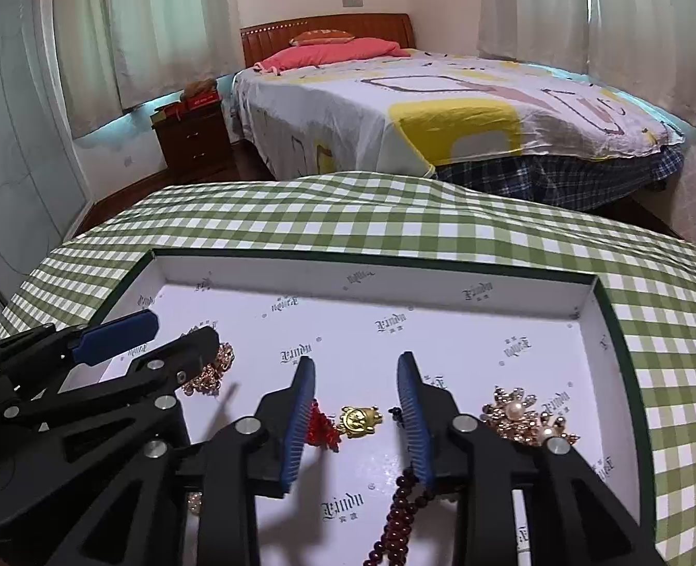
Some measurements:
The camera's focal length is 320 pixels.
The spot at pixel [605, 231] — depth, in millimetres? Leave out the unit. 262
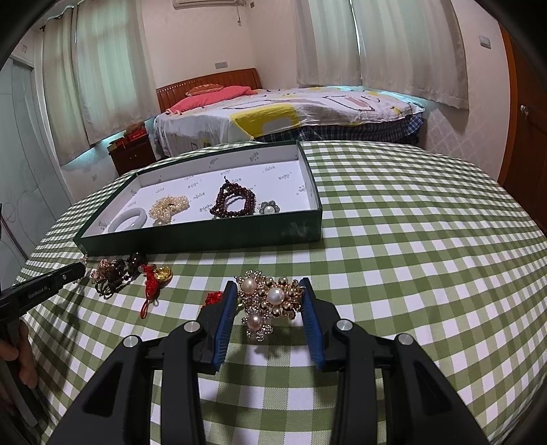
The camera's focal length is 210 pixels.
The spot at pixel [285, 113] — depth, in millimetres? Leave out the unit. 562
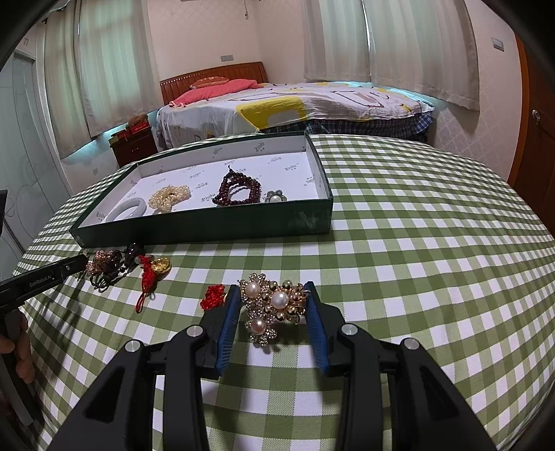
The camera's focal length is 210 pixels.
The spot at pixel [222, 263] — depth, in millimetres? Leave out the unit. 169
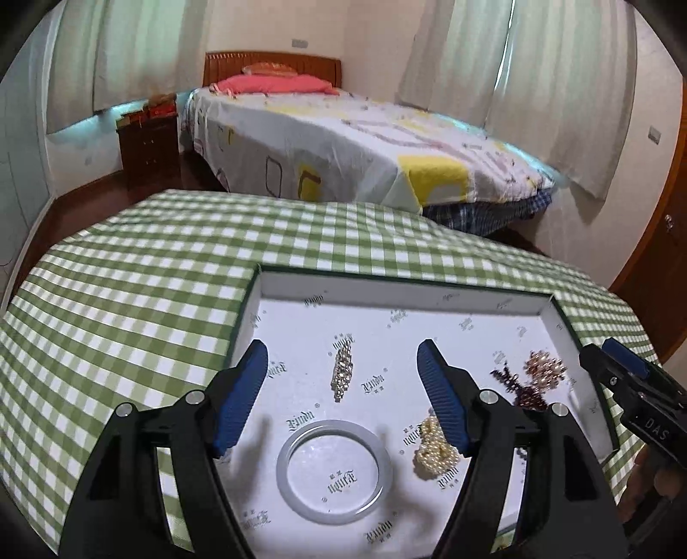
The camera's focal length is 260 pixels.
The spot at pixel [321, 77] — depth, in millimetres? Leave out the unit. 2032
